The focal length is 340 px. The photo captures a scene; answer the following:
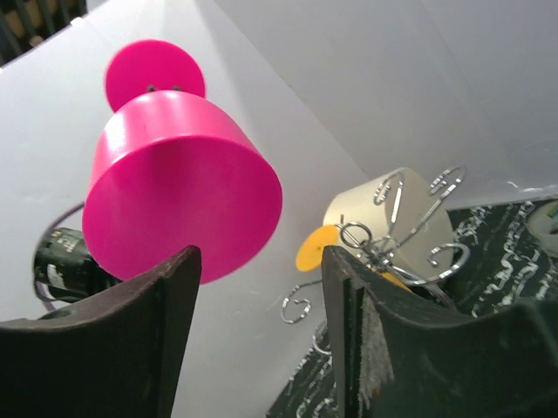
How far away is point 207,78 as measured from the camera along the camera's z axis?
2.861ft

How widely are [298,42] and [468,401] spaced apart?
2.993 feet

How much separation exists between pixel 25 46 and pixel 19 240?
2597mm

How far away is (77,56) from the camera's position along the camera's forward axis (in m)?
0.758

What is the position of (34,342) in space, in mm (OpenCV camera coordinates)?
(-33, 17, 45)

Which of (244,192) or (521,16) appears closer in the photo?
(244,192)

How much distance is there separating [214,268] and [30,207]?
730 millimetres

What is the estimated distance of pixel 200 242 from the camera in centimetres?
14.6

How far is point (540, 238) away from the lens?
577 millimetres

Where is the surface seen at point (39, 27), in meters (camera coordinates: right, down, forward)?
(-1.756, -1.354, 2.484)

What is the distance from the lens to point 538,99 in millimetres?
598

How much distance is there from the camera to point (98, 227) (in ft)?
0.414

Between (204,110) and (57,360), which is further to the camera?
(204,110)

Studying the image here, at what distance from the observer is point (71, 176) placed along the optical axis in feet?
2.416

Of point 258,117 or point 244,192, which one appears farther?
point 258,117

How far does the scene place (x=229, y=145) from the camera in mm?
130

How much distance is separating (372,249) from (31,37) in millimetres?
3160
